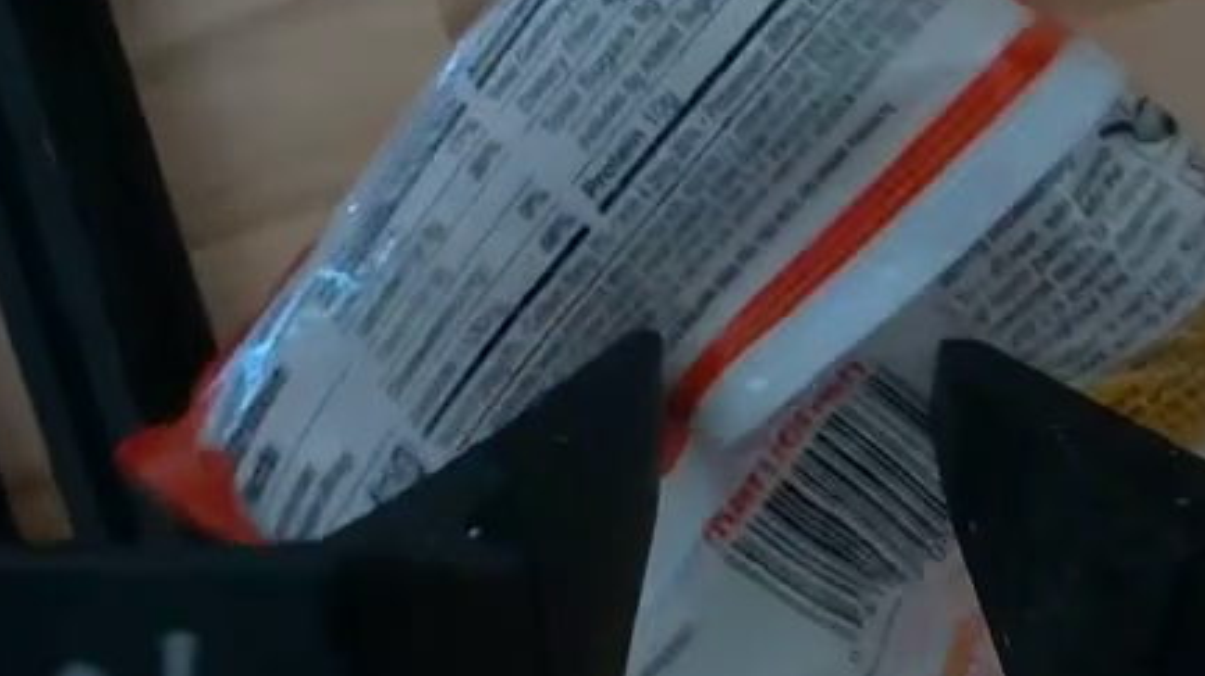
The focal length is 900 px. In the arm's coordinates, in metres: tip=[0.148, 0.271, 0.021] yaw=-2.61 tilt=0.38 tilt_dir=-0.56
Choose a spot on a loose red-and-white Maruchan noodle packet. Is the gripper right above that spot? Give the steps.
Loose red-and-white Maruchan noodle packet: at (752, 193)
Going straight down, the gripper lands at: (812, 382)
Offset right in the picture ≈ -0.005 m
Offset up in the picture ≈ 0.023 m
Picture right, in the arm's axes = (cos(yaw), sin(yaw)) = (cos(-2.61), sin(-2.61)) = (-0.862, -0.507)
Picture up, in the arm's axes = (-sin(yaw), cos(yaw)) = (0.507, -0.862)
Move = offset right · picture right + offset up · picture up = -0.005 · (-0.862, -0.507) + 0.023 · (0.507, -0.862) = (0.016, -0.017) m
Target = tip + move = (0.148, 0.271) + (0.016, -0.017) = (0.164, 0.254) m
Distance to move = √(0.016² + (-0.017)²) = 0.023 m
Lined up (within 0.02 m)? 0.023 ≥ 0.02, so no
